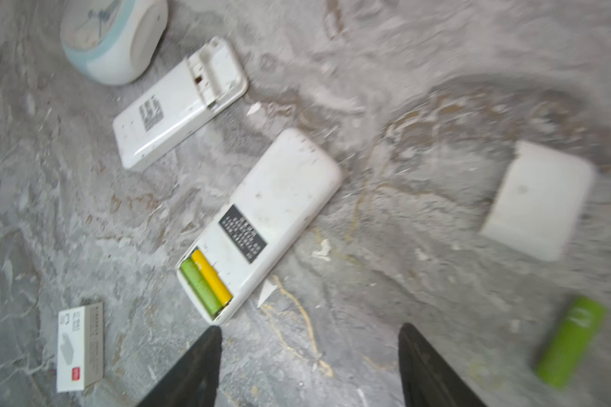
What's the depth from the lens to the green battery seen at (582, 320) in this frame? about 11.8 centimeters
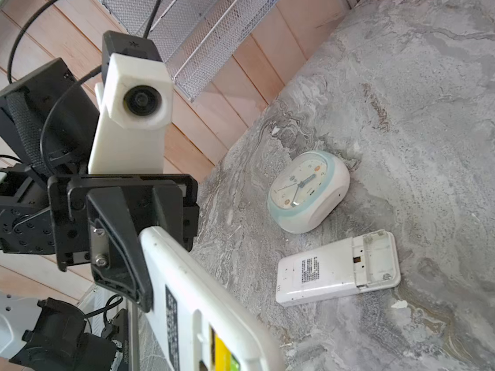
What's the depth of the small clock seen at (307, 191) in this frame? about 34.9 centimeters
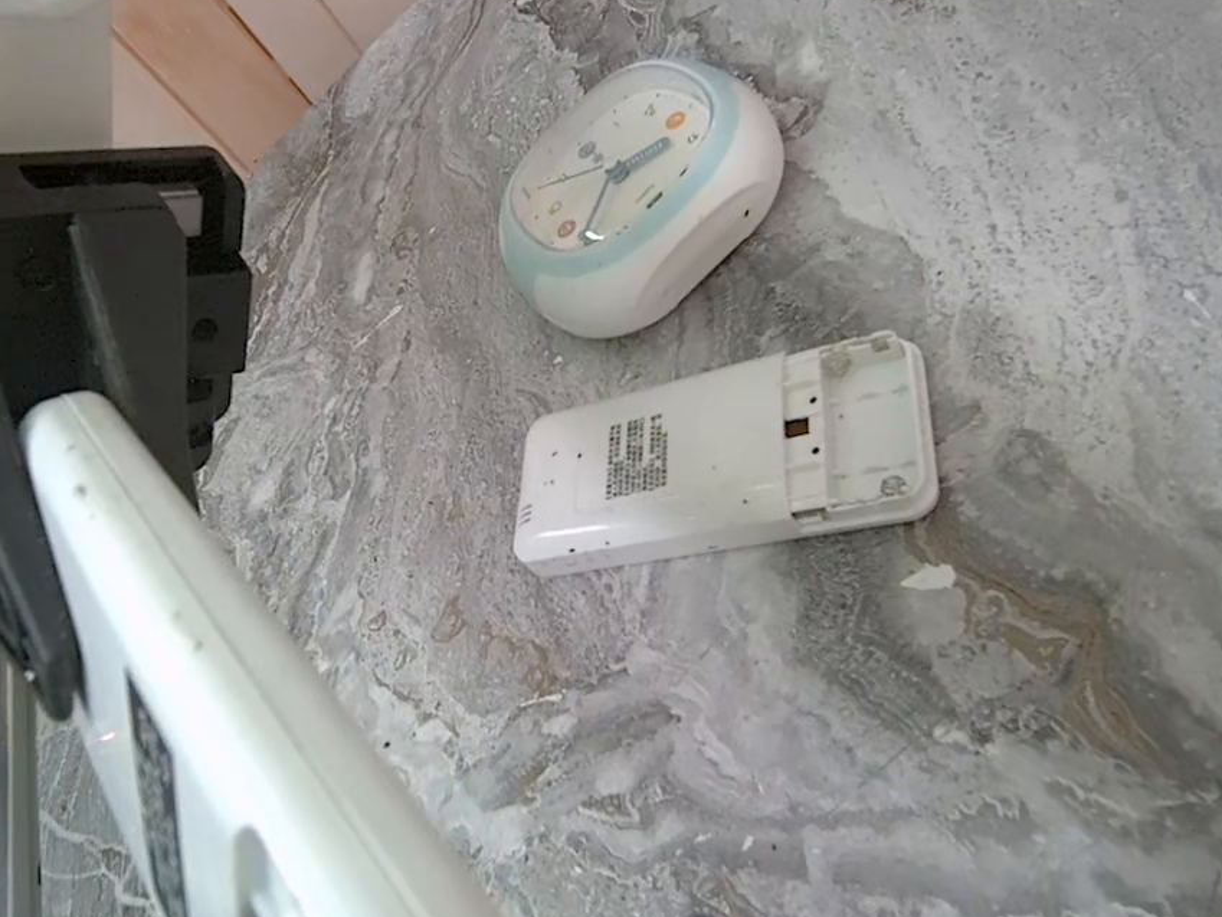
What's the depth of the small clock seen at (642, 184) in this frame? about 33.4 centimeters
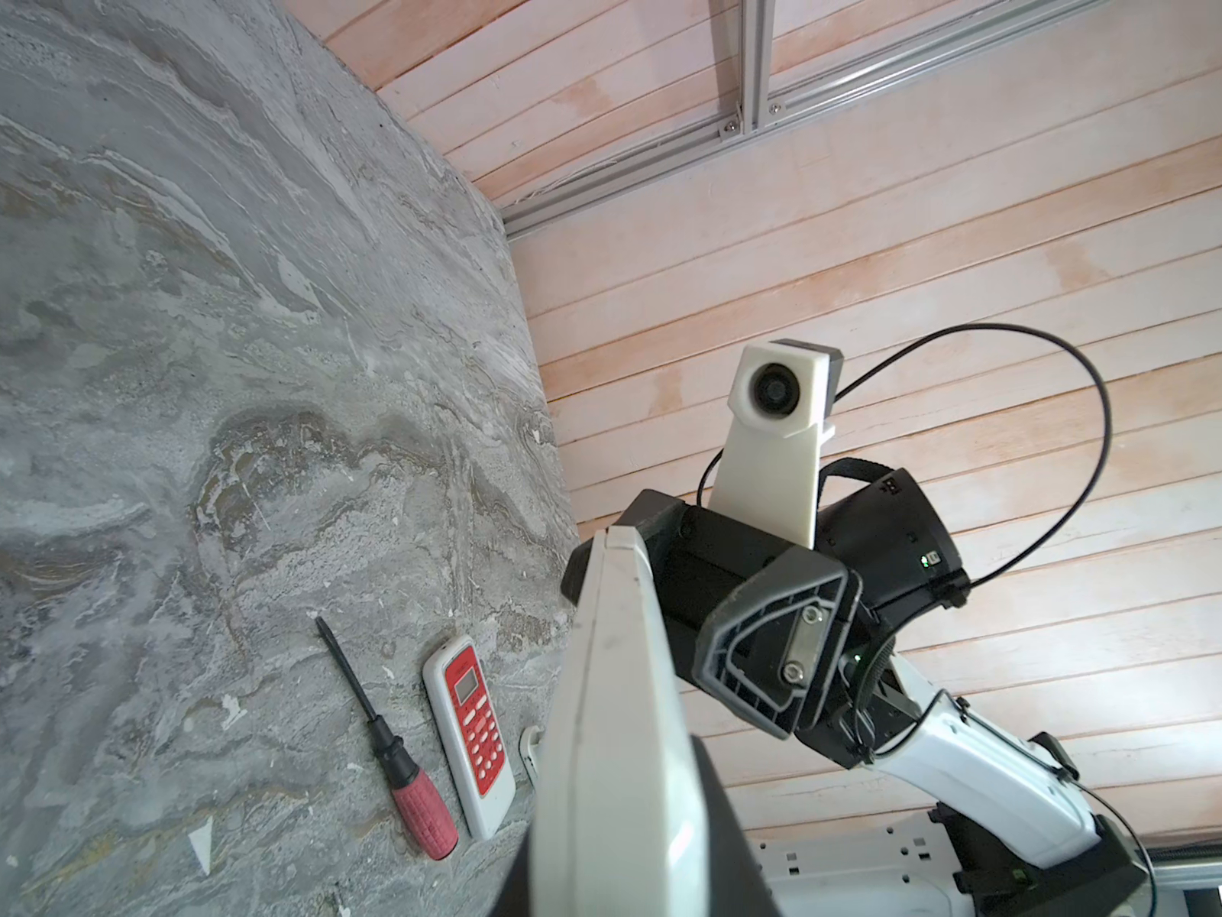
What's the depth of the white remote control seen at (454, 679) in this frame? about 37.6 centimeters
